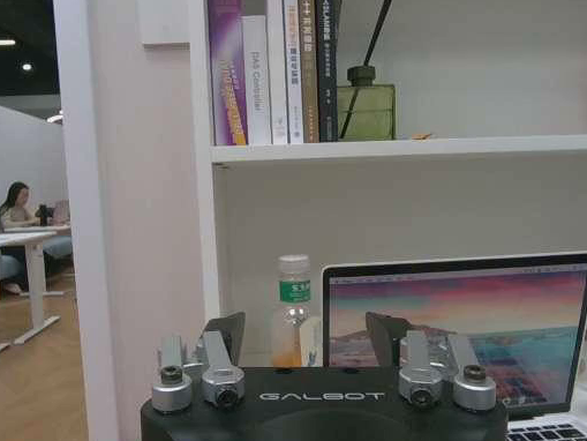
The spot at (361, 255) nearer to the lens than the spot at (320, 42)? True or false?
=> False.
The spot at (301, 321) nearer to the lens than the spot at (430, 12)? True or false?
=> True.
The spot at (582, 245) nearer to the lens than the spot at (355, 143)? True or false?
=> False.
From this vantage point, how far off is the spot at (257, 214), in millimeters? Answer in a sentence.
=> The depth is 783 mm.
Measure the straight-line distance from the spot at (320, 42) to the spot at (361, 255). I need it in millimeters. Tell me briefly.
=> approx 376 mm
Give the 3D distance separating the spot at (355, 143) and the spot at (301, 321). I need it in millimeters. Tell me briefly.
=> Around 231 mm, point to point.
